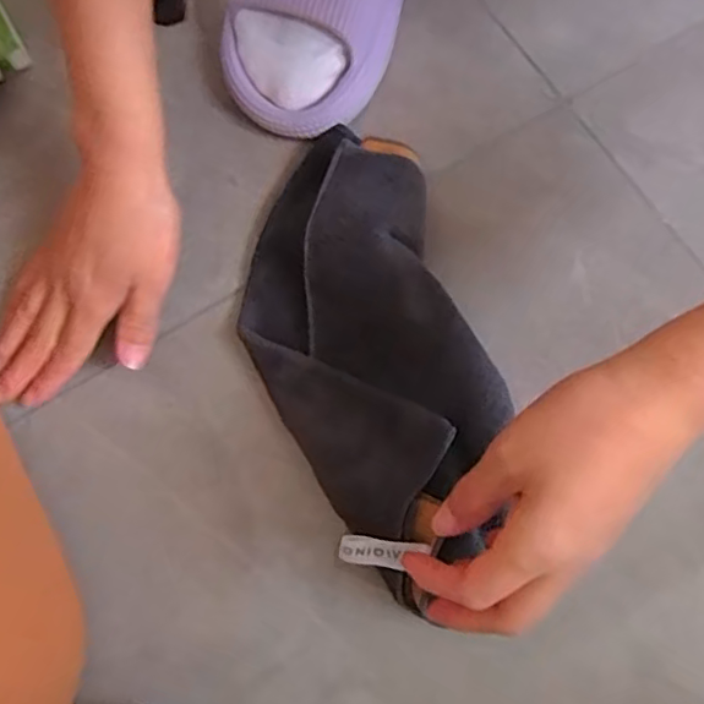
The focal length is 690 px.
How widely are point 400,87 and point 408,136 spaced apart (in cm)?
3.7

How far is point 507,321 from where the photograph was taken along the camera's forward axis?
1.405ft

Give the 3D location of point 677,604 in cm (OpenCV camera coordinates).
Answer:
(17.4, 13.5, 36.0)

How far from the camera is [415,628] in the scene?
373 millimetres

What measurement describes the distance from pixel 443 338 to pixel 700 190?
8.18 inches

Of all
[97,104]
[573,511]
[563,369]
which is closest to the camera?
[573,511]

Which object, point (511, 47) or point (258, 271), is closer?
point (258, 271)

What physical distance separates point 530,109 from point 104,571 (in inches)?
15.65

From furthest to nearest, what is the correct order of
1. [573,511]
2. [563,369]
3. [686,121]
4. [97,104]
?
1. [686,121]
2. [563,369]
3. [97,104]
4. [573,511]

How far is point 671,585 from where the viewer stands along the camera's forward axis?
36.4 centimetres

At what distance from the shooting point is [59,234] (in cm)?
42.3

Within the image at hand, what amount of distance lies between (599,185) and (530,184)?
4.4 cm

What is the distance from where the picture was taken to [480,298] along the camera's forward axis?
1.422 ft

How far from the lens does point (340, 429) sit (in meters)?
0.380

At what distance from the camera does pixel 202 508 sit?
1.313ft

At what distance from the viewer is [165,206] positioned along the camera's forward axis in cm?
39.1

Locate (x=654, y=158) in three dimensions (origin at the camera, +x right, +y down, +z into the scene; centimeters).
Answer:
(19.9, -12.7, 45.1)

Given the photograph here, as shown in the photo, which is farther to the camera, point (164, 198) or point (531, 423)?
point (164, 198)

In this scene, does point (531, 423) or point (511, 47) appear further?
point (511, 47)

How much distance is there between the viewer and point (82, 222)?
1.300 feet

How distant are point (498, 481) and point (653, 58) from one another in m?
0.359

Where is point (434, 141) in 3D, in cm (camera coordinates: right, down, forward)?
(5.5, -14.1, 46.1)

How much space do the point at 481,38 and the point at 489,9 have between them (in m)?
0.028
